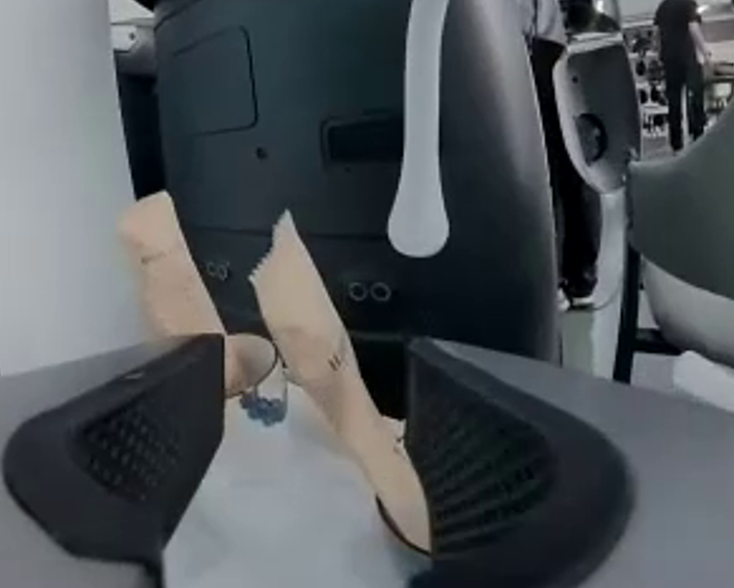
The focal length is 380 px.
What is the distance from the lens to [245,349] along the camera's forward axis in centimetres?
29.7

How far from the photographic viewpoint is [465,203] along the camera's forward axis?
1.173ft

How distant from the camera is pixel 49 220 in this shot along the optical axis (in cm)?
37.8

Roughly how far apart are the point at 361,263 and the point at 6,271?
420 millimetres

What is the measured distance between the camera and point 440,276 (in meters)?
0.398

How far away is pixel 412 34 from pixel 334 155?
245 mm

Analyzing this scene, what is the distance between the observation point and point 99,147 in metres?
0.408

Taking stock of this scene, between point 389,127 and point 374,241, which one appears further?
point 374,241

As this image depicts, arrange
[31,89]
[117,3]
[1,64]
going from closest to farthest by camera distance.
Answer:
[1,64] < [31,89] < [117,3]

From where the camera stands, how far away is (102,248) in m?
0.450

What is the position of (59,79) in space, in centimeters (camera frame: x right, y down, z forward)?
(-38.9, -23.8, 33.2)

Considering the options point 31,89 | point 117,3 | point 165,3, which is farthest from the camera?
point 117,3

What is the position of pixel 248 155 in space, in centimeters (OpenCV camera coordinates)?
(-13.9, -15.6, 41.0)

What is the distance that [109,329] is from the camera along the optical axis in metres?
0.485

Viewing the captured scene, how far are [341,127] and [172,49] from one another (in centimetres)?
29.5

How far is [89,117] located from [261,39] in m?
0.264

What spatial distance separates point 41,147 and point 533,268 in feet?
1.947

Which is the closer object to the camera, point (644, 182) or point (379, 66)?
point (379, 66)

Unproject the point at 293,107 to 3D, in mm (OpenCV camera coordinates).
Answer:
(-76, -192, 360)

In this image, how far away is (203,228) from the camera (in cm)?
50.3

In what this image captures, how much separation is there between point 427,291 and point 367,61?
24.2 centimetres

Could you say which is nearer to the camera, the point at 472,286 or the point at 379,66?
the point at 379,66

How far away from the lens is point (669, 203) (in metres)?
0.363
